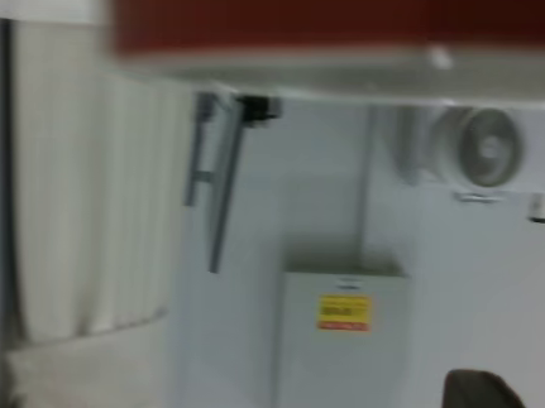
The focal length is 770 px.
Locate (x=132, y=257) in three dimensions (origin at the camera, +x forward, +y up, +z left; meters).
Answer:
(0.772, -0.054, 0.142)

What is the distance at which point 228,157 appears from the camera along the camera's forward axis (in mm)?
1690

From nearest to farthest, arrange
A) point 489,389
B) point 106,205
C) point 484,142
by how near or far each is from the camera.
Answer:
point 489,389, point 106,205, point 484,142

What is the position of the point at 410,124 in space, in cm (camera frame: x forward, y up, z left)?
(309.8, 31.5, -54.3)

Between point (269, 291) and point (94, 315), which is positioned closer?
point (94, 315)

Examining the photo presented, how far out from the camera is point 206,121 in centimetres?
213.8

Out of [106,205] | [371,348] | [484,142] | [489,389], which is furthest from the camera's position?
[371,348]

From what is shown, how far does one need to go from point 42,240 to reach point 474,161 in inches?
91.35

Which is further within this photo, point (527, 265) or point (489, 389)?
point (527, 265)

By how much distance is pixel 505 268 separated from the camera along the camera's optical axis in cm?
313.8

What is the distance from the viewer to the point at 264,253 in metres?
3.199

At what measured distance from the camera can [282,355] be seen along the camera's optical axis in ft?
10.545

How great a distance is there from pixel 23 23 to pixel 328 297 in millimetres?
2586

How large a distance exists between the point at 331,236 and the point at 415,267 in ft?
1.165

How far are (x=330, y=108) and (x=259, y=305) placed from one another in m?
0.867

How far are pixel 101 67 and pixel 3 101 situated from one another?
0.096 metres

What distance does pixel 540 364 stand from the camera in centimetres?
317.3

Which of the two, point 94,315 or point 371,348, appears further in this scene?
point 371,348

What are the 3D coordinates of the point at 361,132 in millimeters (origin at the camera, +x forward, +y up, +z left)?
(3118, 289, -353)

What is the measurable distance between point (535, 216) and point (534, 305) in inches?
14.04

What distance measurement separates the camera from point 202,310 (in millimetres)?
3248

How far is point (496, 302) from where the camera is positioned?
3155 mm

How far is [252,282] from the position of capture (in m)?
3.216
